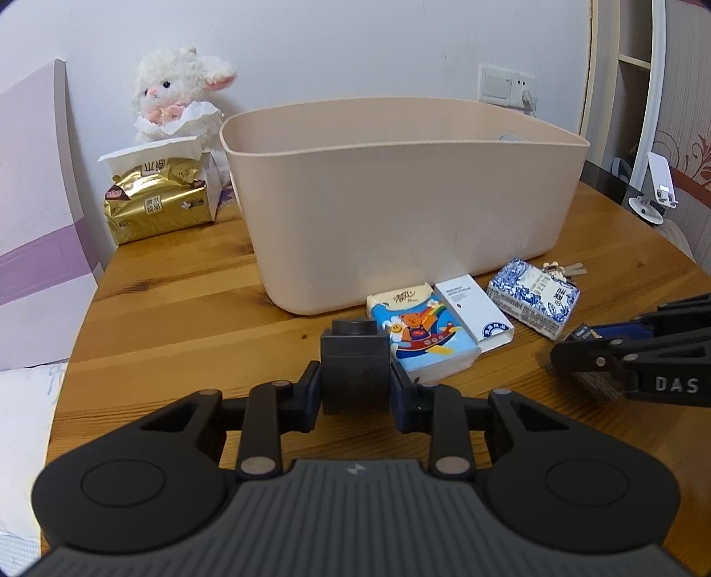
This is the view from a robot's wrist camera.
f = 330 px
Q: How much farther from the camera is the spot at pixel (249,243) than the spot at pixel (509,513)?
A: 27 cm
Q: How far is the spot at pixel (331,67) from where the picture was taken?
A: 48 cm
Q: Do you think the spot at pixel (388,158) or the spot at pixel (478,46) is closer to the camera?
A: the spot at pixel (388,158)
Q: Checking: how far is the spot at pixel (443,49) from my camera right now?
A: 51 cm
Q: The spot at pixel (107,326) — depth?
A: 22 cm
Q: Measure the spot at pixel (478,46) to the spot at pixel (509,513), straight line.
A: 76 cm
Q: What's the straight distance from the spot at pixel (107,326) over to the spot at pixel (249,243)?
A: 16 cm
